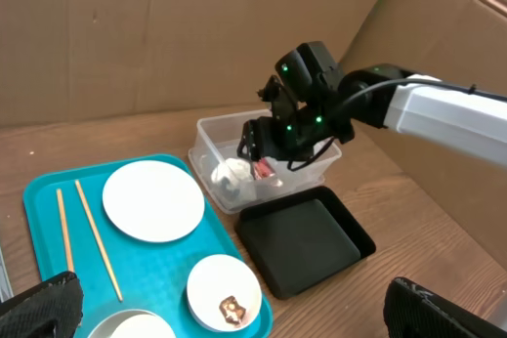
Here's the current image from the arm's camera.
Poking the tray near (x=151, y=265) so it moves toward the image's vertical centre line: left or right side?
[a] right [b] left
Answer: [b]
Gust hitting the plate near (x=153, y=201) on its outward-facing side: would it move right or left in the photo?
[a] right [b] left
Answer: [a]
